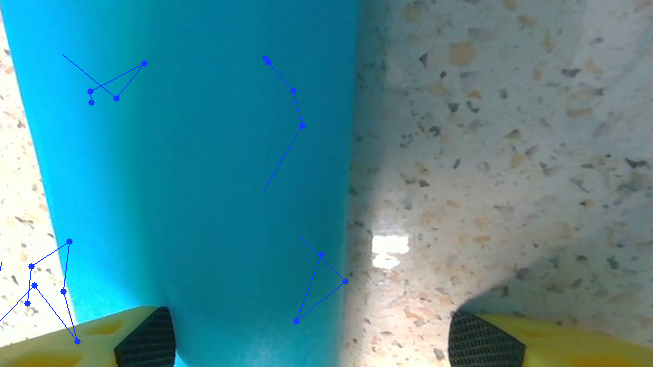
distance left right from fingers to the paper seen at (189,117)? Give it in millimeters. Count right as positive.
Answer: -26
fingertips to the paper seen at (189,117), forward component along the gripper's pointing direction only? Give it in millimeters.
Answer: 14
